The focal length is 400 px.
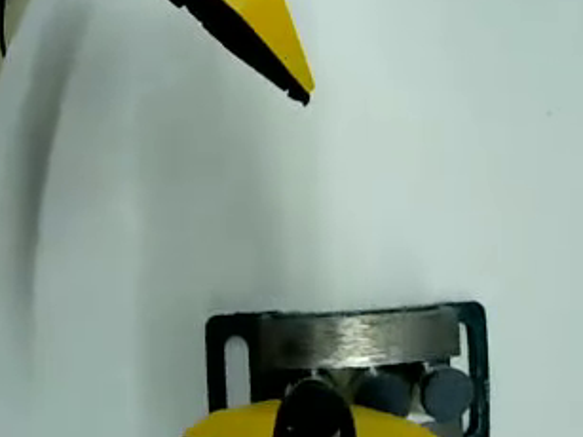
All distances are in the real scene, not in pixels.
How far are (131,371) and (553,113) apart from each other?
0.294 m

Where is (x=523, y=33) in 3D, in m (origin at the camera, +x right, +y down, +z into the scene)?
(0.166, -0.133, 0.234)

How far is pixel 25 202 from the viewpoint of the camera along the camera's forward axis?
0.211m

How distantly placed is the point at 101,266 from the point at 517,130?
25.3 centimetres

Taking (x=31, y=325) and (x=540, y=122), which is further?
(x=540, y=122)

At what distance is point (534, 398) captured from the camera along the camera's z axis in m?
0.176

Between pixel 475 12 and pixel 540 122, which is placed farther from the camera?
pixel 475 12

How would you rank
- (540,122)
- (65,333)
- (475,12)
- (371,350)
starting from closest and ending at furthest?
(371,350)
(65,333)
(540,122)
(475,12)

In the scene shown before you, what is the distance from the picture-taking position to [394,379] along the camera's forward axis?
13.0 cm

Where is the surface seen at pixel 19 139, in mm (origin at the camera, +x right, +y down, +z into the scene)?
(-182, -52, 222)

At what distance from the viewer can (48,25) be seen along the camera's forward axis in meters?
0.247

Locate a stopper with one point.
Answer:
(314, 409)

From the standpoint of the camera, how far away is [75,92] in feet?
0.750

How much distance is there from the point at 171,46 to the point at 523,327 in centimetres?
26.7

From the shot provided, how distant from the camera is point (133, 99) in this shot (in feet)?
0.738

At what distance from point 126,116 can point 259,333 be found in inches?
6.05

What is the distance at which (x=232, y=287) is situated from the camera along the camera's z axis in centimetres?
19.6

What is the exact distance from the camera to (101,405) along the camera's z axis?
18.1 centimetres
